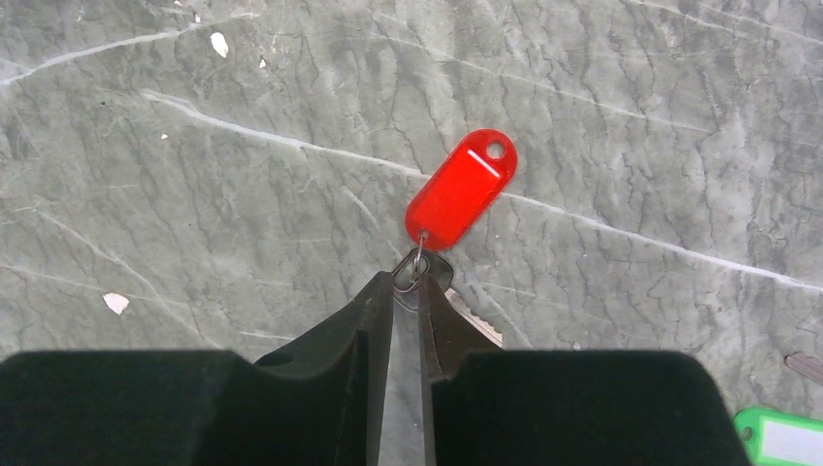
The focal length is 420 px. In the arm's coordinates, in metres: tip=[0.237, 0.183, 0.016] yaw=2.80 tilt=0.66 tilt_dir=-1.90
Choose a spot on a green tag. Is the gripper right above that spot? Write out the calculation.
Green tag: pixel (782, 437)
Spot straight below the gripper: (404, 274)
Error right in the picture ≈ 0.154 m
Error up in the picture ≈ -0.068 m
Picture right, in the arm's axes = (cos(yaw), sin(yaw)) = (cos(2.80), sin(2.80)) = (-0.942, 0.335)
Picture up, in the arm's axes = (-sin(yaw), cos(yaw)) = (-0.335, -0.942)
Move = error right · picture right + error up · picture up = 0.154 · (-0.942, 0.335) + (-0.068) · (-0.335, -0.942) = (-0.122, 0.116) m
New position = tip + move = (0.237, 0.183) + (-0.122, 0.116) = (0.115, 0.299) m
Length of the move = √((-0.122)² + 0.116²) = 0.168 m
Lined up (within 0.02 m)? 0.168 ≥ 0.02, so no
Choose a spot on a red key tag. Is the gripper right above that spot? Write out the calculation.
Red key tag: pixel (462, 190)
Spot straight below the gripper: (404, 274)
Error right in the picture ≈ 0.020 m
Error up in the picture ≈ 0.033 m
Picture right, in the arm's axes = (cos(yaw), sin(yaw)) = (cos(2.80), sin(2.80)) = (-0.942, 0.335)
Picture up, in the arm's axes = (-sin(yaw), cos(yaw)) = (-0.335, -0.942)
Move = error right · picture right + error up · picture up = 0.020 · (-0.942, 0.335) + 0.033 · (-0.335, -0.942) = (-0.030, -0.024) m
New position = tip + move = (0.237, 0.183) + (-0.030, -0.024) = (0.207, 0.159) m
Length of the move = √((-0.030)² + (-0.024)²) = 0.038 m
Lined up (within 0.02 m)? 0.038 ≥ 0.02, so no
